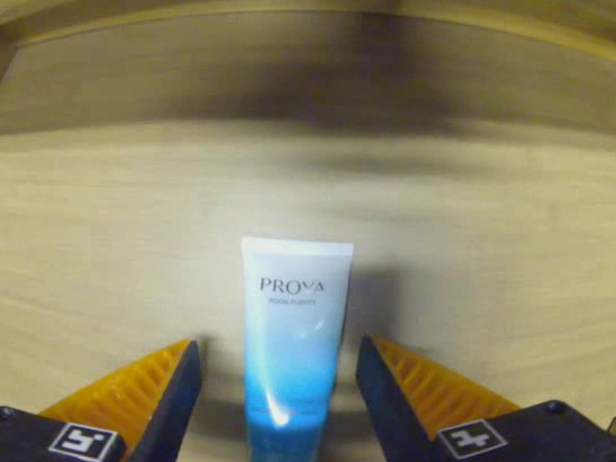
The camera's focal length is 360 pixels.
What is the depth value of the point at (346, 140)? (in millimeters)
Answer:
It's roughly 172 millimeters from the lens.
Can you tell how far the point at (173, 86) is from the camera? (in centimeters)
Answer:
It's 17.9 centimeters away.
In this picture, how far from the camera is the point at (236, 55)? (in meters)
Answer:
I'd estimate 0.181 meters.
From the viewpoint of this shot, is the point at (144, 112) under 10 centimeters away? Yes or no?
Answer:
No
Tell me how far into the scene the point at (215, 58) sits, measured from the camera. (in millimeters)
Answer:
Roughly 182 millimeters from the viewpoint.
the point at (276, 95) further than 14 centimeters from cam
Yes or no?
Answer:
Yes
